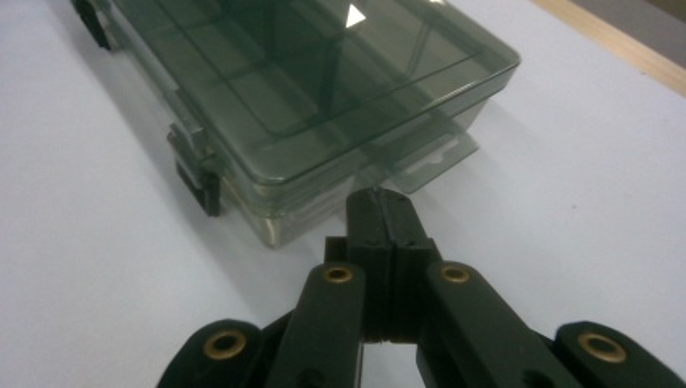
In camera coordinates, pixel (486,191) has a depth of 6.8 inches.
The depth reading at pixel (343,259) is 3.3 inches.
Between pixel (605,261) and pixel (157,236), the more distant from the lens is pixel (605,261).
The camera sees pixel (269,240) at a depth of 5.1 inches.
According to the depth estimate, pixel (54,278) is 4.7 inches from the camera.
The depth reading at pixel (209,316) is 4.8 inches.
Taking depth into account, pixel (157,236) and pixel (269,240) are 1.7 inches apart.
